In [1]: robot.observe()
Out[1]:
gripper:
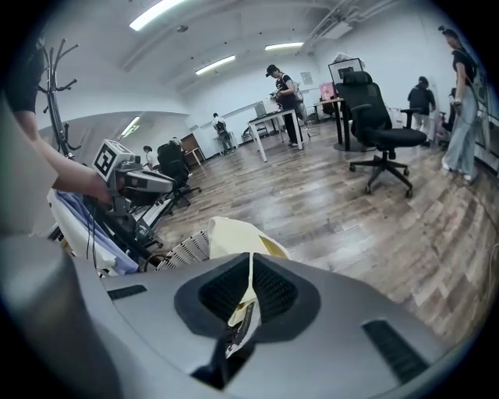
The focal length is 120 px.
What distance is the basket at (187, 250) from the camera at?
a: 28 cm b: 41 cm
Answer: b: 41 cm
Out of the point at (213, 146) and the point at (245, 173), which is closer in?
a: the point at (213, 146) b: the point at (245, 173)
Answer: b: the point at (245, 173)
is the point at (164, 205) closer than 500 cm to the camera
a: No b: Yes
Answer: b: Yes
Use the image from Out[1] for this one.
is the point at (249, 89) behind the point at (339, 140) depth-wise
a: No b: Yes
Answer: b: Yes
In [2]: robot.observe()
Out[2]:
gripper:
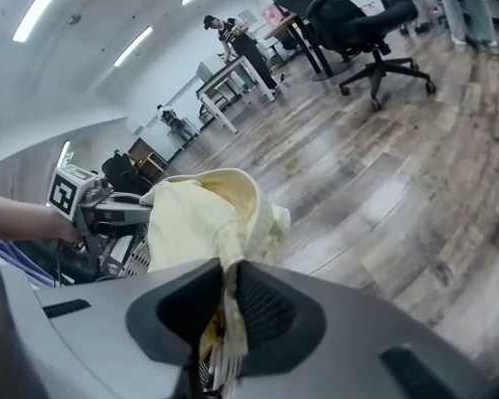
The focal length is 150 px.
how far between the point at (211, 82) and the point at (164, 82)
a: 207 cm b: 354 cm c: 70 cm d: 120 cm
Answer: b: 354 cm
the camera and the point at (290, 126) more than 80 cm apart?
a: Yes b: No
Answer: a: Yes
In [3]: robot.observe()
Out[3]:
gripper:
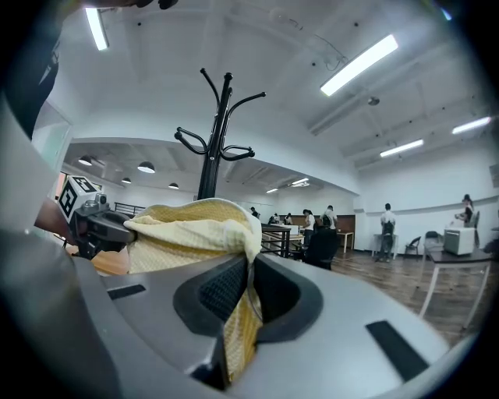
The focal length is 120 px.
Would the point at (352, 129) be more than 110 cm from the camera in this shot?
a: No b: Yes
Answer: b: Yes
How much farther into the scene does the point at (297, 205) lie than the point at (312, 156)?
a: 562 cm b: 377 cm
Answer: b: 377 cm
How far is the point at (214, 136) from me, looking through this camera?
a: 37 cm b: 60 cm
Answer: a: 37 cm
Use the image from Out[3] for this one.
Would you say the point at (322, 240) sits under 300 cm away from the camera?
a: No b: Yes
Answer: b: Yes
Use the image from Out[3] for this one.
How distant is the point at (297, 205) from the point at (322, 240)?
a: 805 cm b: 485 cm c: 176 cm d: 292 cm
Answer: b: 485 cm
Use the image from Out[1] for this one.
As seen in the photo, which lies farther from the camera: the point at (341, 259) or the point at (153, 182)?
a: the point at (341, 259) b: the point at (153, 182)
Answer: a: the point at (341, 259)
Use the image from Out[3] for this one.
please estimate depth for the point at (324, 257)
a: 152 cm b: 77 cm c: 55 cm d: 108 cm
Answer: a: 152 cm
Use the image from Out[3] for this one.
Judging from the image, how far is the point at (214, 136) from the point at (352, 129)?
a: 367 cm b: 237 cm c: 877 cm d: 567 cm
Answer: a: 367 cm
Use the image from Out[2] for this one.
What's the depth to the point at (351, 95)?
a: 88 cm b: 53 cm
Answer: a: 88 cm
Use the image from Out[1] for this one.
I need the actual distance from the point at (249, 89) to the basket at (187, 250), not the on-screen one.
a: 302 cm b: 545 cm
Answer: b: 545 cm
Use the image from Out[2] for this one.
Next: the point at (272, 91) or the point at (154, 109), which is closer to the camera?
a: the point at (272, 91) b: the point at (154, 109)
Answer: a: the point at (272, 91)
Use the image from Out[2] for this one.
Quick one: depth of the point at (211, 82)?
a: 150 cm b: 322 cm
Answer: a: 150 cm
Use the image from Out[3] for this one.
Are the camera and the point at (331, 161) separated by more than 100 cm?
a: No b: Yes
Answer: b: Yes
